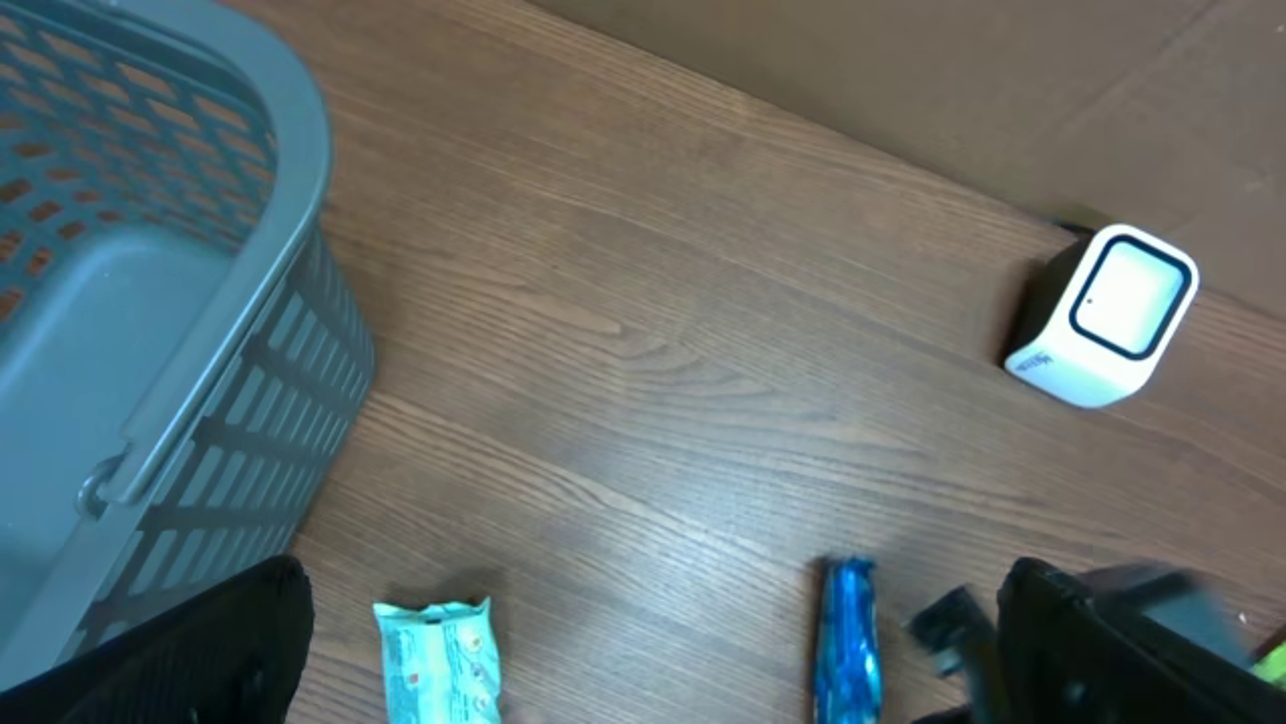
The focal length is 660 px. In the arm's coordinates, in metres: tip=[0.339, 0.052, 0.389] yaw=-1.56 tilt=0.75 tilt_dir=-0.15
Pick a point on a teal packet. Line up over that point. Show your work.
Teal packet: pixel (435, 640)
Where the gripper would land: (565, 560)
Error right in the image ≈ -0.082 m
Error up in the image ≈ -0.049 m
Image right, in the arm's axes = (cos(yaw), sin(yaw)) = (cos(-1.56), sin(-1.56)) = (0.011, -1.000)
Image up, in the arm's axes = (-sin(yaw), cos(yaw)) = (1.000, 0.011)
Move = error right · image right + error up · image up = -0.082 · (0.011, -1.000) + (-0.049) · (1.000, 0.011) = (-0.050, 0.081) m
Target = tip + move = (0.339, 0.052) + (-0.050, 0.081) = (0.289, 0.133) m
Distance to move = √((-0.050)² + 0.081²) = 0.095 m
Already lined up (within 0.02 m)? 0.095 ≥ 0.02, so no
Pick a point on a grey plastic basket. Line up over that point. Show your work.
Grey plastic basket: pixel (189, 354)
Where the gripper would land: (565, 560)
Error right in the image ≈ -0.134 m
Error up in the image ≈ 0.066 m
Image right, in the arm's axes = (cos(yaw), sin(yaw)) = (cos(-1.56), sin(-1.56)) = (0.011, -1.000)
Image up, in the arm's axes = (-sin(yaw), cos(yaw)) = (1.000, 0.011)
Move = error right · image right + error up · image up = -0.134 · (0.011, -1.000) + 0.066 · (1.000, 0.011) = (0.065, 0.135) m
Target = tip + move = (0.339, 0.052) + (0.065, 0.135) = (0.404, 0.187) m
Distance to move = √(0.065² + 0.135²) = 0.150 m
Already lined up (within 0.02 m)? 0.150 ≥ 0.02, so no
